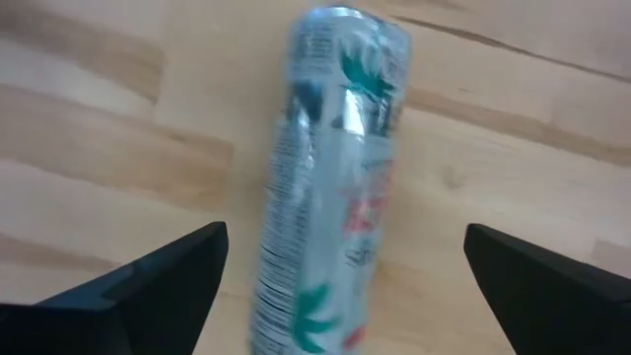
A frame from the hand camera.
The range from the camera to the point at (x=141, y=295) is 6 cm.
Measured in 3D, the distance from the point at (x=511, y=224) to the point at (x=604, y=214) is 5 cm.
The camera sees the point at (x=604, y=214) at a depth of 18 cm.
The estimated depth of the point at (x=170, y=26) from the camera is 17 cm.
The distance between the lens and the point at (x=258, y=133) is 18 cm.
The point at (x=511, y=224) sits 18 cm from the camera.
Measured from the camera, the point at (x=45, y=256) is 19 cm away.
